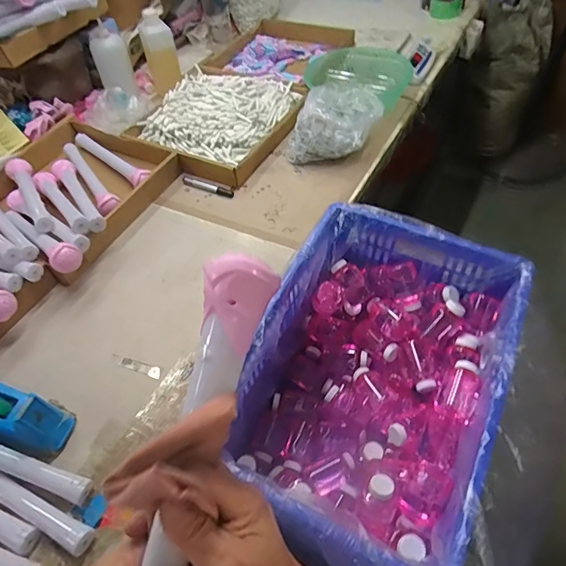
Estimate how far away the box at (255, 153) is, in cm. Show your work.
Endpoints: (140, 137), (302, 96)
Actual span ≈ 43.4 cm
Span in pixels = √((302 - 140)² + (137 - 96)²) = 167 px
Focal length ≈ 440 px
Distance from the camera = focal length × actual span / span in pixels = 440 × 43.4 / 167 = 114.3 cm
